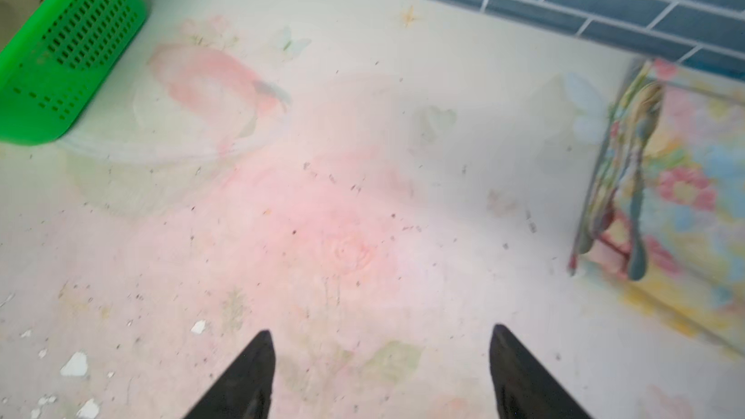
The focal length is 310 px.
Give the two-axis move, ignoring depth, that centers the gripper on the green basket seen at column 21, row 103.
12.2 inches left / 0.5 inches up
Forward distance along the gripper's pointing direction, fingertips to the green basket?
8.1 inches
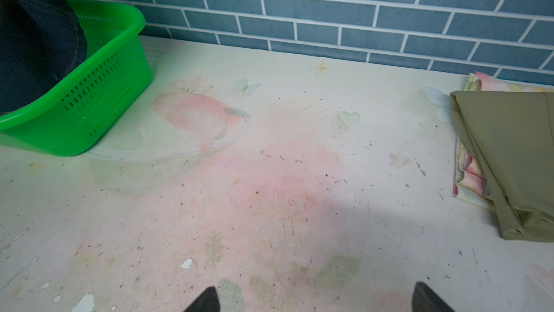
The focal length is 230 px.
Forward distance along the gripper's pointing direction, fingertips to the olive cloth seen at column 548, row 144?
7.9 inches
